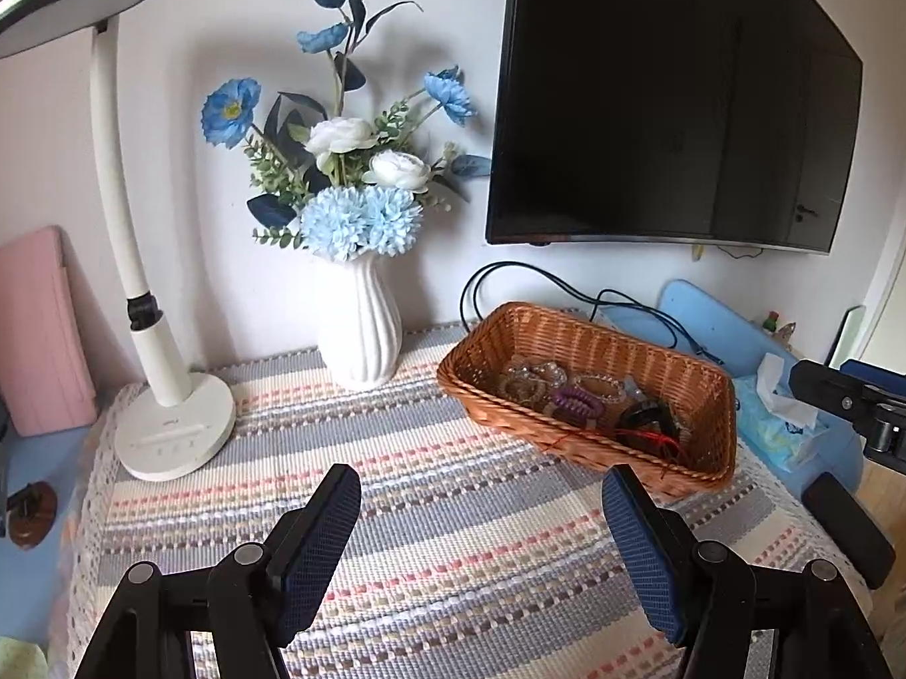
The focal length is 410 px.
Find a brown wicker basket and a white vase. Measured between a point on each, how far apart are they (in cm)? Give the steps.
Brown wicker basket: pixel (694, 387), depth ≈ 43.1 cm
White vase: pixel (358, 329), depth ≈ 39.2 cm
Difference in the image plane ≈ 37.2 cm
Depth difference = 43.1 - 39.2 = 3.9 cm
Total distance = sqrt(difference in the image plane^2 + depth difference^2) = sqrt(37.2^2 + 3.9^2) = 37.4 cm
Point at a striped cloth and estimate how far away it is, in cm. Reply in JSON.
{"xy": [479, 630], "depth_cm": 24.7}
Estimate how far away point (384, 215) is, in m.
0.328
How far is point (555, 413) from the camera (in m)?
0.404
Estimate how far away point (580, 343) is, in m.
0.481
